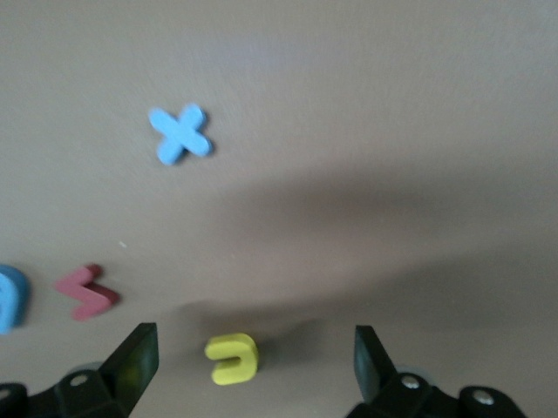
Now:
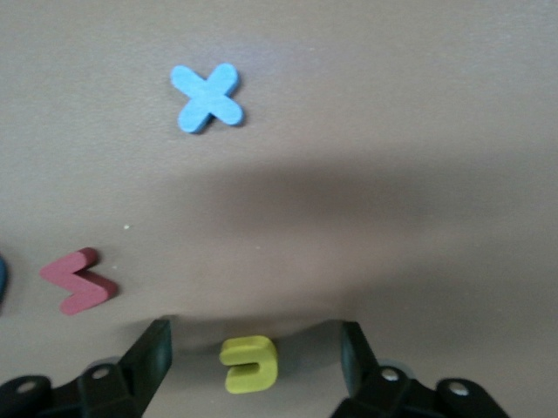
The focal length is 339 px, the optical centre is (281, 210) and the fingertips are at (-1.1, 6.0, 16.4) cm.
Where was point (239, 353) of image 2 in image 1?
[223, 349]
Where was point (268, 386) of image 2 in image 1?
[249, 377]
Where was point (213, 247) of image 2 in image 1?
[197, 259]
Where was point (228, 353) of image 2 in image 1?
[213, 348]
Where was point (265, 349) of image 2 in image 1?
[245, 344]
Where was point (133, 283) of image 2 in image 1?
[132, 292]
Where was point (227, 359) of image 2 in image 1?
[213, 354]
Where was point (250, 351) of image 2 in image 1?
[232, 346]
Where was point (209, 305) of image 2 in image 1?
[196, 308]
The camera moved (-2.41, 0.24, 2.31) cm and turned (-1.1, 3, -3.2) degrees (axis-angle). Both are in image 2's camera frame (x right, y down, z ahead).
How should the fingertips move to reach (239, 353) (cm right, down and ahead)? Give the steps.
In image 1: (223, 349)
Lens distortion: small
With the camera's turn undone = (223, 349) rotated by (1.1, -3, 3.2) degrees = (198, 339)
Shift in x = 198 - 239 = -41 px
Pixels from centre = 198 - 281 = -83 px
Depth = (focal length * move right - pixels from centre * move ahead) / shift = (339 * (-2.41) - (-83) * 2.31) / (-41) = (-816.99 - (-191.73)) / (-41) = -625.26 / (-41) = 15.3 cm
Right of the camera = (x - centre x) * depth / focal length = (239 - 281) * 15.3 / 339 = -1.9 cm
Down from the camera = (y - centre y) * depth / focal length = (353 - 210) * 15.3 / 339 = 6.5 cm
Offset = (right, down, depth) - fingertips = (-1.9, 6.5, 15.3) - (-1.1, 6.0, 16.4) = (-0.8, 0.5, -1.1) cm
Between the fingers? yes
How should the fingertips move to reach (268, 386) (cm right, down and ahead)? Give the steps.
In image 1: (249, 377)
Lens distortion: small
With the camera's turn undone = (249, 377) rotated by (1.1, -3, 3.2) degrees = (222, 368)
Shift in x = 222 - 268 = -46 px
Pixels from centre = 222 - 281 = -59 px
Depth = (focal length * move right - pixels from centre * move ahead) / shift = (339 * (-2.41) - (-59) * 2.31) / (-46) = (-816.99 - (-136.29)) / (-46) = -680.7 / (-46) = 14.8 cm
Right of the camera = (x - centre x) * depth / focal length = (268 - 281) * 14.8 / 339 = -0.6 cm
Down from the camera = (y - centre y) * depth / focal length = (386 - 210) * 14.8 / 339 = 7.7 cm
Offset = (right, down, depth) - fingertips = (-0.6, 7.7, 14.8) - (-1.1, 6.0, 16.4) = (0.5, 1.7, -1.6) cm
Between the fingers? maybe
